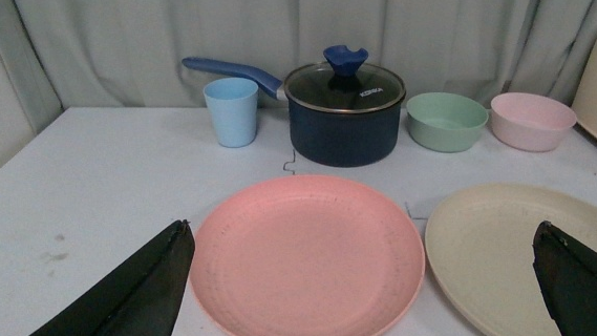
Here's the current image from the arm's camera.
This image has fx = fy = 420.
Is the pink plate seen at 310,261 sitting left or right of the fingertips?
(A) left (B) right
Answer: A
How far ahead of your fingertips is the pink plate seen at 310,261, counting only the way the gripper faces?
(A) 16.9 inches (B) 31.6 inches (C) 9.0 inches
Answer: C
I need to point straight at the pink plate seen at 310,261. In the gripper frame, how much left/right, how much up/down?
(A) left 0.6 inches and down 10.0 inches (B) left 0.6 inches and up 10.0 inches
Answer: A
